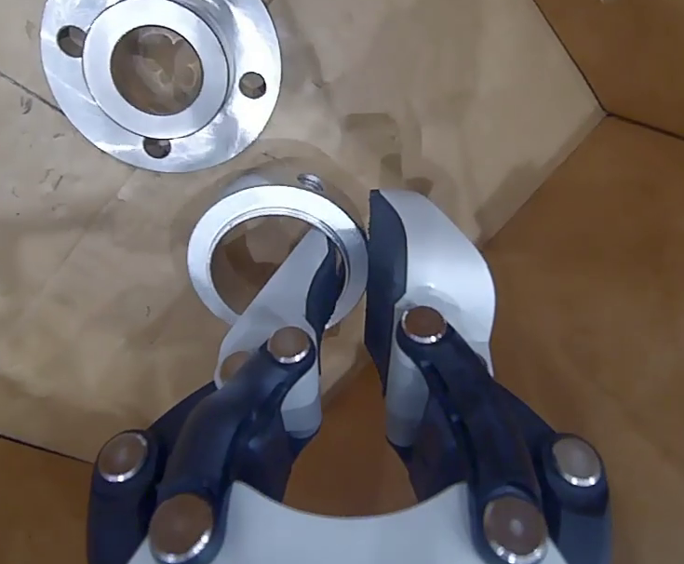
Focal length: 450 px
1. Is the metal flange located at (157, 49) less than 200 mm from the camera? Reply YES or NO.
YES
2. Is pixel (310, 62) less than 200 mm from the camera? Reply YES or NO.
YES
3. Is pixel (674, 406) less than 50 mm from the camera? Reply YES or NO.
NO
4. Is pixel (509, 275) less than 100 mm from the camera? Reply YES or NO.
NO
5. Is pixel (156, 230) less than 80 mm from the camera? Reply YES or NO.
NO
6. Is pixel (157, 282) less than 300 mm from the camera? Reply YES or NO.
YES
